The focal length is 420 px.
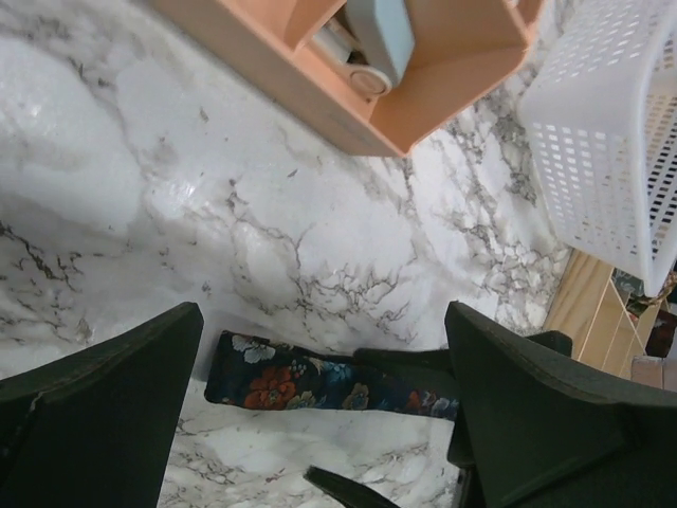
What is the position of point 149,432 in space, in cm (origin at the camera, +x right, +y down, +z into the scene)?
(-5.1, 4.6, 10.9)

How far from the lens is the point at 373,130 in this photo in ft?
0.657

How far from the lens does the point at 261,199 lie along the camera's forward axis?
21.6cm

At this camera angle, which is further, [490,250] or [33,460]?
[490,250]

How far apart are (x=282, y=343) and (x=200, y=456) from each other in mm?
74

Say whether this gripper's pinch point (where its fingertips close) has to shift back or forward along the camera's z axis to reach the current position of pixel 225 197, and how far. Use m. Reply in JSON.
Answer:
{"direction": "forward", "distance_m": 0.053}

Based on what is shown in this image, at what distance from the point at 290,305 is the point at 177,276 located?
70 mm

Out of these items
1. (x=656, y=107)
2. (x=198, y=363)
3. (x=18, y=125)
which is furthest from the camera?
(x=656, y=107)

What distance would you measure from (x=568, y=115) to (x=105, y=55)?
0.311 metres

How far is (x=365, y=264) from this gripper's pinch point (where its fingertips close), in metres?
0.130

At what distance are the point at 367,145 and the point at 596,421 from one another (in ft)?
0.597

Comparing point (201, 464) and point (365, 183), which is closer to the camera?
point (201, 464)

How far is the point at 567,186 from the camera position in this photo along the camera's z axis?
1.237 ft

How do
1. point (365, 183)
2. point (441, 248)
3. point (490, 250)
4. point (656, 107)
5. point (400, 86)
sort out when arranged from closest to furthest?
point (400, 86)
point (365, 183)
point (441, 248)
point (490, 250)
point (656, 107)

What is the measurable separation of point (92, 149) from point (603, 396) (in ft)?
0.595

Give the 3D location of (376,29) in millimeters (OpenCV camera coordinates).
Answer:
(15, -102, 182)

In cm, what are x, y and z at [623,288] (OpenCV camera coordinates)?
(34.6, 3.6, 50.4)

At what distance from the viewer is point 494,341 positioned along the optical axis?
10.5 centimetres

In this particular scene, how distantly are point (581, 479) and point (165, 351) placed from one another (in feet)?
0.343

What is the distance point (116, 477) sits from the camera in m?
0.094

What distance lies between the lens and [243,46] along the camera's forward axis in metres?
0.167

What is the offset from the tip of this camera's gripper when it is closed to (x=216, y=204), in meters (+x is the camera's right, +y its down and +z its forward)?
(-0.054, -0.045, 0.051)

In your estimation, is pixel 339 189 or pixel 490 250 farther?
pixel 490 250

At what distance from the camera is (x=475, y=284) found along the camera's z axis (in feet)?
1.242

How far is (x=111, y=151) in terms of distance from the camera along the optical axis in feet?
0.544

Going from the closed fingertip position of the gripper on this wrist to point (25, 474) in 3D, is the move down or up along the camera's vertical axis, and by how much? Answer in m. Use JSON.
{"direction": "down", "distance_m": 0.016}

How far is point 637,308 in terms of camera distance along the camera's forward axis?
0.600 m
